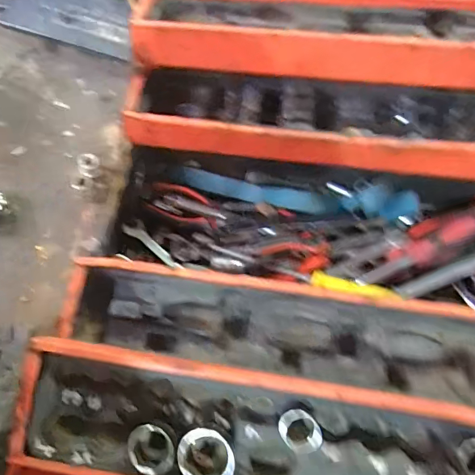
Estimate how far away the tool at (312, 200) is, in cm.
53.5
